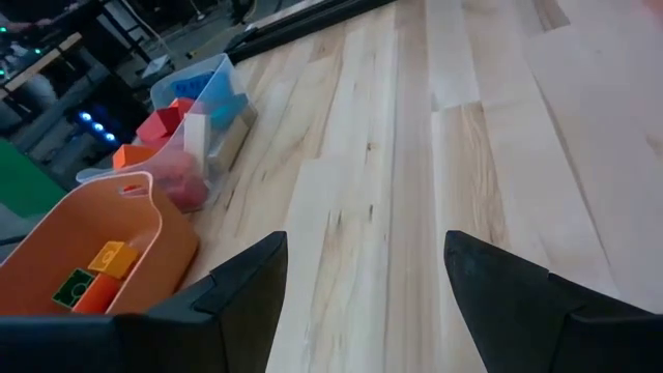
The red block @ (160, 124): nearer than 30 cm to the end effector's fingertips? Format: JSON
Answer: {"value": false}
